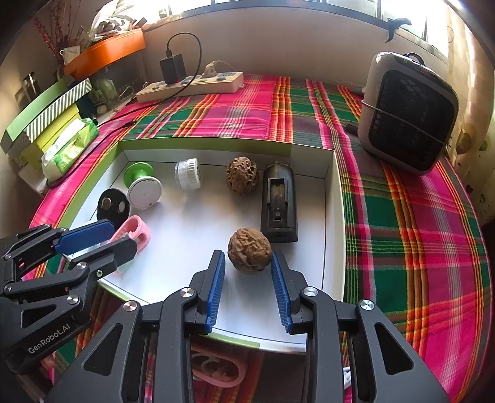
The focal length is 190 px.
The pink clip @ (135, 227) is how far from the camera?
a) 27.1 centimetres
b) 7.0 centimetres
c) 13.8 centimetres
c)
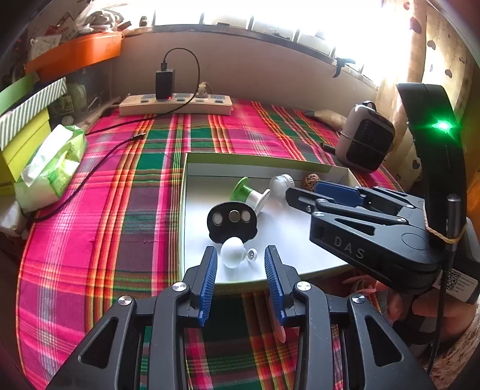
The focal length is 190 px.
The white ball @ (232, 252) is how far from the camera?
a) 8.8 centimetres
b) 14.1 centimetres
b)
